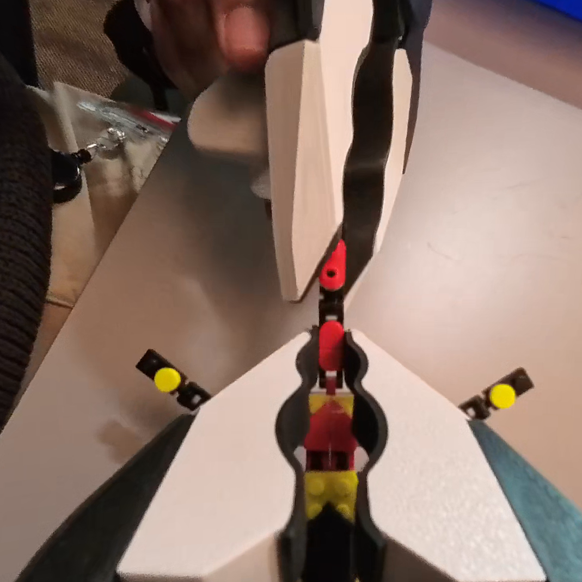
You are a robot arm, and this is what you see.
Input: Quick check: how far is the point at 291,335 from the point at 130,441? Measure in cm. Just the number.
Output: 7.8
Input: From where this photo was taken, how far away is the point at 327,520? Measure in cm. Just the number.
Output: 11.4
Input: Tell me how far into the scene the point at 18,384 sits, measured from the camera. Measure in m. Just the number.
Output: 0.196
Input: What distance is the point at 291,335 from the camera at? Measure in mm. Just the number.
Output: 197
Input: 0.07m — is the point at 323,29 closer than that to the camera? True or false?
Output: False.
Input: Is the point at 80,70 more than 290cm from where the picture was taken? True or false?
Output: False.
